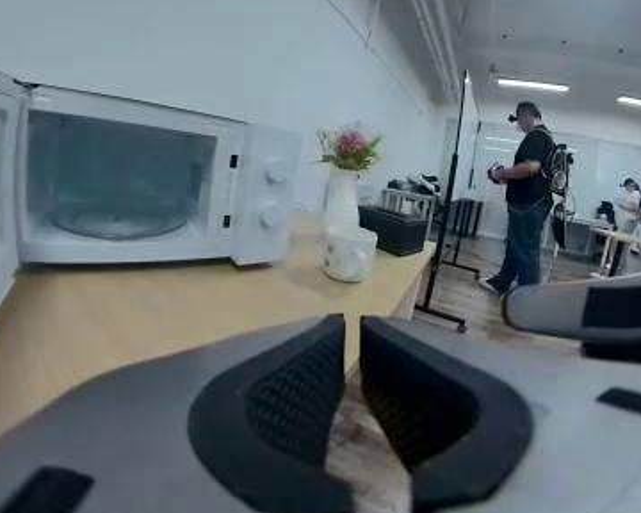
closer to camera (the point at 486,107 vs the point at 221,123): point at 221,123
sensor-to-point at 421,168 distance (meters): 4.38
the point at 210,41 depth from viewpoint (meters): 0.93
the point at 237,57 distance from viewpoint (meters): 1.07
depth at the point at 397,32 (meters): 2.34
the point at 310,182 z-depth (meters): 1.97
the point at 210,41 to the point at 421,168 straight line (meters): 4.21
